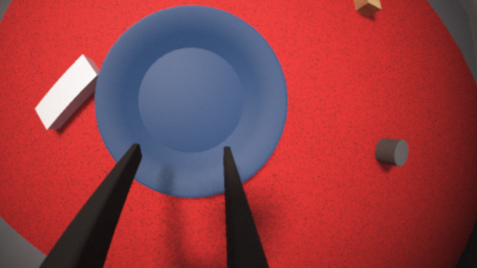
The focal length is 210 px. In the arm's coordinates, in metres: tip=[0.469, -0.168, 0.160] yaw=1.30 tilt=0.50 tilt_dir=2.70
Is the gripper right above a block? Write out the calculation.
Block: at (68, 93)
Spot straight below the gripper: (185, 140)
Error right in the picture ≈ -0.121 m
Error up in the picture ≈ 0.043 m
Picture right, in the arm's axes = (cos(yaw), sin(yaw)) = (cos(1.30), sin(1.30)) = (0.267, 0.964)
Picture up, in the arm's axes = (-sin(yaw), cos(yaw)) = (-0.964, 0.267)
Move = error right * picture right + error up * picture up = -0.121 * (0.267, 0.964) + 0.043 * (-0.964, 0.267) = (-0.074, -0.105) m
Target = tip + move = (0.469, -0.168) + (-0.074, -0.105) = (0.395, -0.273) m
Length of the move = sqrt((-0.074)^2 + (-0.105)^2) = 0.128 m
Lined up (within 0.02 m)? 0.128 >= 0.02, so no
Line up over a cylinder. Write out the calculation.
Cylinder: at (392, 151)
Spot straight below the gripper: (185, 140)
Error right in the picture ≈ 0.255 m
Error up in the picture ≈ -0.020 m
Picture right, in the arm's axes = (cos(yaw), sin(yaw)) = (cos(1.30), sin(1.30)) = (0.267, 0.964)
Picture up, in the arm's axes = (-sin(yaw), cos(yaw)) = (-0.964, 0.267)
Move = error right * picture right + error up * picture up = 0.255 * (0.267, 0.964) + (-0.020) * (-0.964, 0.267) = (0.087, 0.240) m
Target = tip + move = (0.469, -0.168) + (0.087, 0.240) = (0.556, 0.072) m
Length of the move = sqrt(0.087^2 + 0.240^2) = 0.255 m
Lined up before the move (within 0.02 m)? 0.255 >= 0.02, so no
